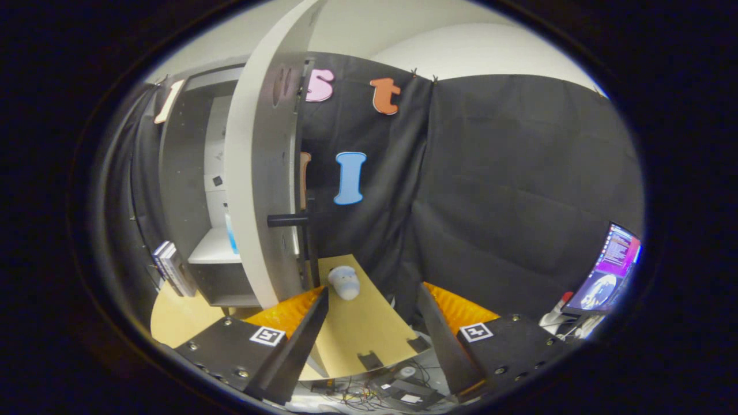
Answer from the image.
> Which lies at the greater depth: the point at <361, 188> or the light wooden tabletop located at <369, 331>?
point at <361, 188>
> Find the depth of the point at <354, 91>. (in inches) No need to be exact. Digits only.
29
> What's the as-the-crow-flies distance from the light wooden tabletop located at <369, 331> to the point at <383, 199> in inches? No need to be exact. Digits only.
29
